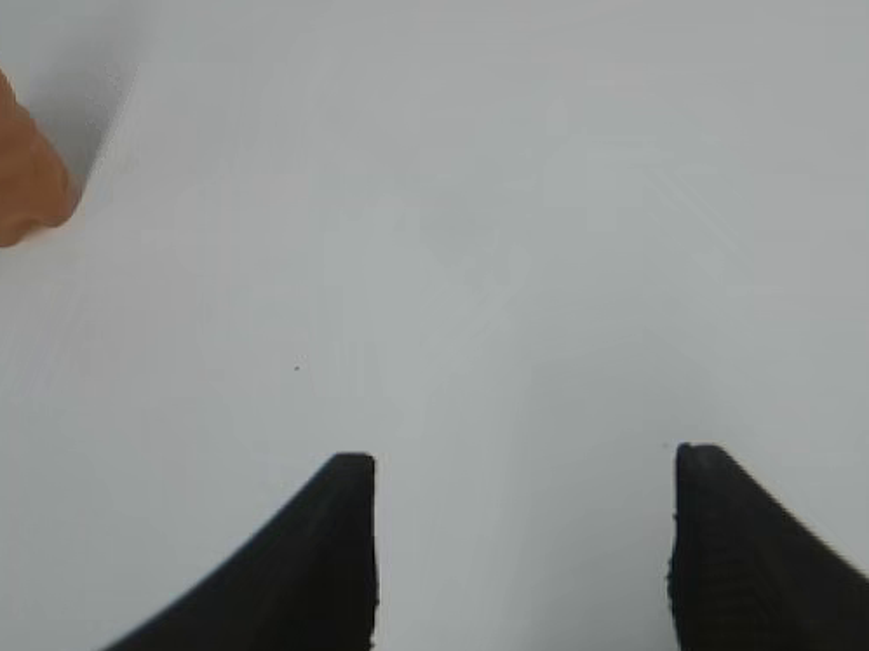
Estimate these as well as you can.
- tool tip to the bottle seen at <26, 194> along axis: 324 mm
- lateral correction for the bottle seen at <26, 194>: left by 241 mm
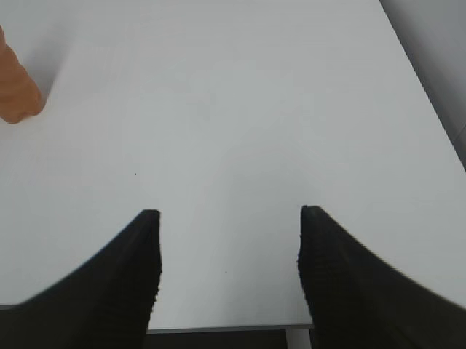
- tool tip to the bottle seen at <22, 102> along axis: 326 mm
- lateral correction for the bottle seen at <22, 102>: left by 242 mm
